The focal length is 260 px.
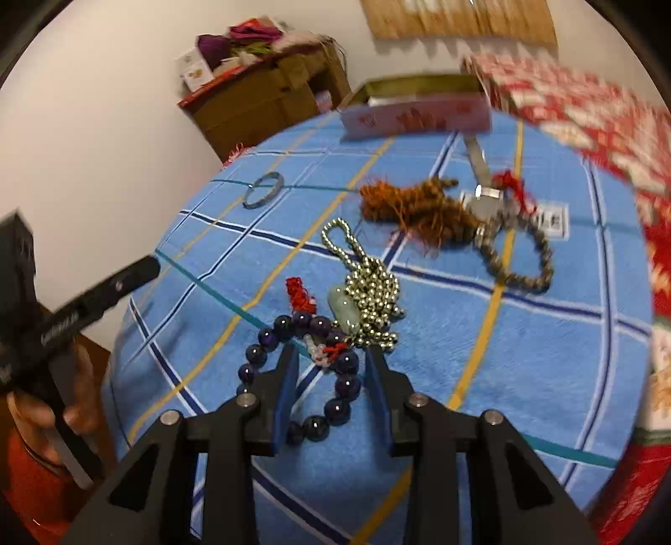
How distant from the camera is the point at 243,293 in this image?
0.204 m

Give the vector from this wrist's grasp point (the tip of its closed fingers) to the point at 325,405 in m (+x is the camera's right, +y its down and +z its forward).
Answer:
(-0.002, 0.023, -0.010)

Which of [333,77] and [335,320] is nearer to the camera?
[335,320]

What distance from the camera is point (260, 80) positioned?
86.2cm

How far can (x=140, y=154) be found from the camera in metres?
0.866

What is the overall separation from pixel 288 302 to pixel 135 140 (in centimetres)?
130.2

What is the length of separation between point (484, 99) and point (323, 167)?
0.702 feet

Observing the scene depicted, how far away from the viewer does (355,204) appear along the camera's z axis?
0.225 metres

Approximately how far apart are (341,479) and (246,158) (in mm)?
463

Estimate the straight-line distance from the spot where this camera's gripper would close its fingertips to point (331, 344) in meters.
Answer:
0.013

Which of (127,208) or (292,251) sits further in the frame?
(127,208)

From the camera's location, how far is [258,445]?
64 mm

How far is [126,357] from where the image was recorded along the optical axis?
0.662 ft

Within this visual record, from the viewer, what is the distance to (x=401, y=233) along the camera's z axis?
7.28 inches

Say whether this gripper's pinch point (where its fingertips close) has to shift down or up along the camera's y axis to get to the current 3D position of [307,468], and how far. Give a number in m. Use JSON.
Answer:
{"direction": "down", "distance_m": 0.054}

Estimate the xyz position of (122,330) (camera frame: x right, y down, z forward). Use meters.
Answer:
(-0.251, 0.053, 0.238)

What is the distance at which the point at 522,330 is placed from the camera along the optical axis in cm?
10.6

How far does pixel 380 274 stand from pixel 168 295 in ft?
0.717

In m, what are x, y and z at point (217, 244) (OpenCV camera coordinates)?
(-0.123, -0.047, 0.267)

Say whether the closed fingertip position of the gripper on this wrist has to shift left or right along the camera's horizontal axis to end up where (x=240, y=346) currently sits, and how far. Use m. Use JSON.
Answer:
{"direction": "left", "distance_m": 0.063}

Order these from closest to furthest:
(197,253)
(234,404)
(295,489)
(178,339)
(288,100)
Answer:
(234,404)
(295,489)
(178,339)
(197,253)
(288,100)

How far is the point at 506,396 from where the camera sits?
91mm

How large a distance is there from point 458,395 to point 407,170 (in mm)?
209

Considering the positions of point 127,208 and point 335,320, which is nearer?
point 335,320

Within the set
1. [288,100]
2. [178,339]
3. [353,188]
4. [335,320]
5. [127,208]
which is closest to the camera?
[335,320]

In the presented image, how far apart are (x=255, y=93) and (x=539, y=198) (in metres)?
1.253

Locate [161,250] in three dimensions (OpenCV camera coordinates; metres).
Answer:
(-0.239, -0.052, 0.313)
